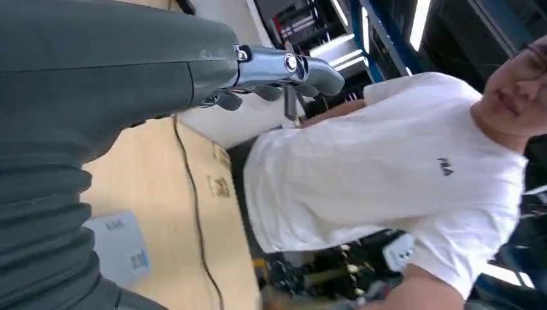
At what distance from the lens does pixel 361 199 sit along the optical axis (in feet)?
2.112

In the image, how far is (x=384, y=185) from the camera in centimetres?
62.0

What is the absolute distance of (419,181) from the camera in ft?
1.918

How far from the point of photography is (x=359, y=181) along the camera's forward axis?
2.124 feet

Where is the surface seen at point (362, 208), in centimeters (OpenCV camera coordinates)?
(20.6, 11.9, 64.2)

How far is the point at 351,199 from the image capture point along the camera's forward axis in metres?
0.655

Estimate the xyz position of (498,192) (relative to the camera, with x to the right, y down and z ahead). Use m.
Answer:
(0.432, 0.068, 0.529)

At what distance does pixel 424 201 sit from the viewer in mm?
576

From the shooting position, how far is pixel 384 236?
213.2cm

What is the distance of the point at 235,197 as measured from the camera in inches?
29.60

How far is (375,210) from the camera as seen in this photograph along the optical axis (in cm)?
62.8
